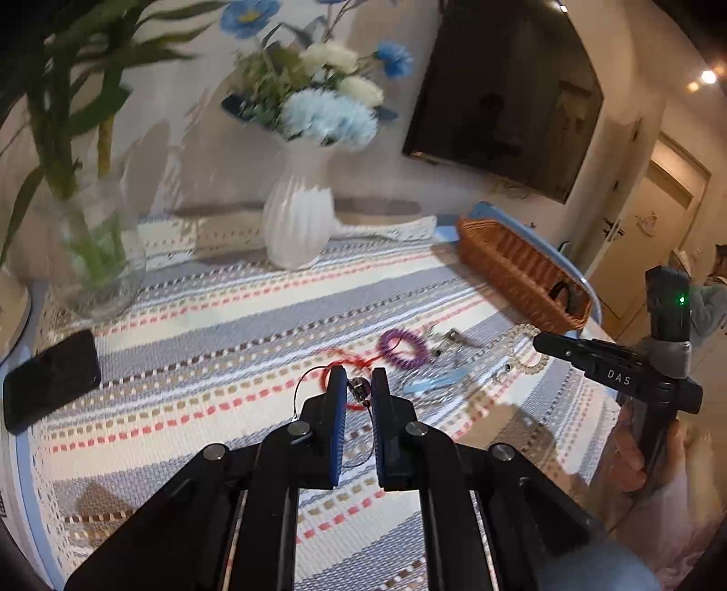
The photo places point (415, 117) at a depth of 328 mm.
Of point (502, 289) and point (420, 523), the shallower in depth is point (420, 523).
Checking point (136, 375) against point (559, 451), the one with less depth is point (136, 375).
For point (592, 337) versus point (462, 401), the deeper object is point (592, 337).
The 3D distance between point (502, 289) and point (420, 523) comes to 386 mm.
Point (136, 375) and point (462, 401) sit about 326 mm from each other.
